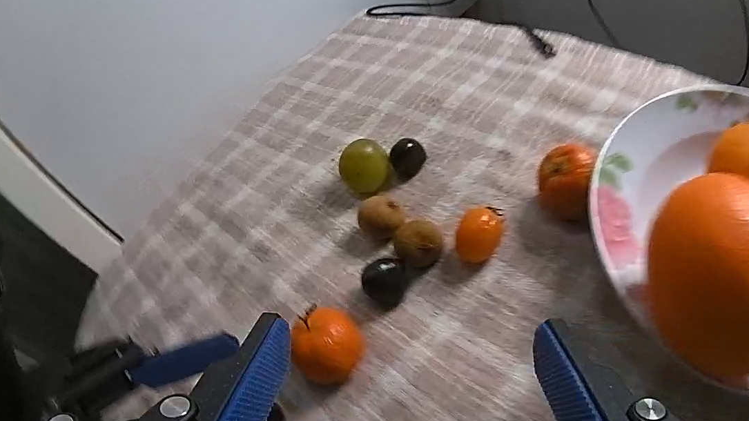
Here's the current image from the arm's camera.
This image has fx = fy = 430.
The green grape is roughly 0.034 m across.
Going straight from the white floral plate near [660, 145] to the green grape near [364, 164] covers 0.178 m.
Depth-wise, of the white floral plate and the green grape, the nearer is the white floral plate.
